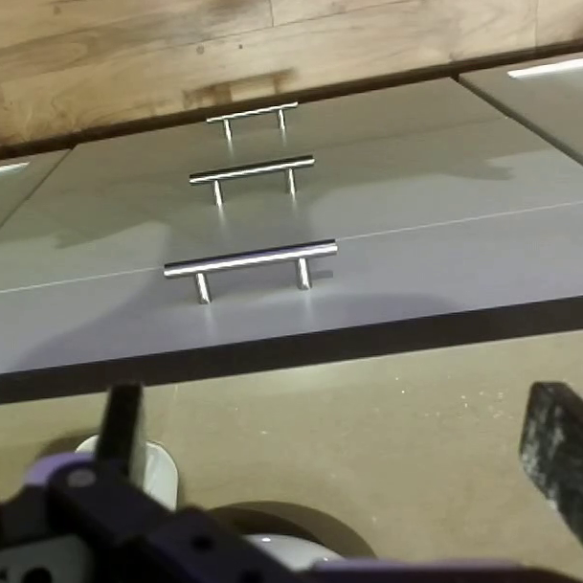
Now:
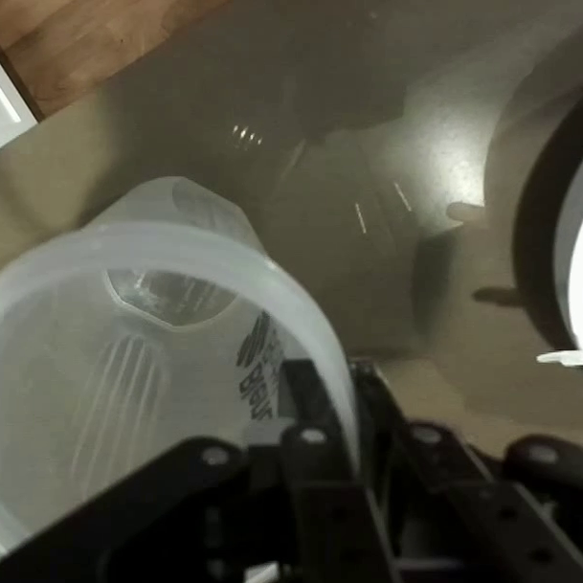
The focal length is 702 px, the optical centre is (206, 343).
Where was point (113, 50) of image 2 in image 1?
[1, 107]
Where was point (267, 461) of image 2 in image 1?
on the gripper
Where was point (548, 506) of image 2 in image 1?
on the gripper
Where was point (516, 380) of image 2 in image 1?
out of view
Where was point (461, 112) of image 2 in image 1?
hidden
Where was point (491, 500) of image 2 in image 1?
on the gripper
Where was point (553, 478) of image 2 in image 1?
on the gripper
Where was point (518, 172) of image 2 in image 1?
hidden
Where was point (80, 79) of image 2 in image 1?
out of view
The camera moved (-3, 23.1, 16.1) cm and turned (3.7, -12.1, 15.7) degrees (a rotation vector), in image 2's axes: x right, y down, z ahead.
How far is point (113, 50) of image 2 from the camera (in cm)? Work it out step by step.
Same point in image 1: (1, 107)
Lens distortion: small
Corrected for the turn = (1, 107) rotated by (-3.7, 12.1, -15.7) degrees = (109, 206)
Shift in y = 206 − 50 = 156 px
Pixels from centre = 206 − 343 = -137 px
Depth = (focal length × move down − pixels from centre × move ahead) / shift = (702 × 23.1 − (-137) × 16.1) / 156 = (16216.2 − (-2205.7)) / 156 = 18421.9 / 156 = 118.1 cm
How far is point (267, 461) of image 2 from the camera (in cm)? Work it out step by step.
Same point in image 1: it moves with the camera, so can't triangulate
Estimated depth ≈ 12.8 cm
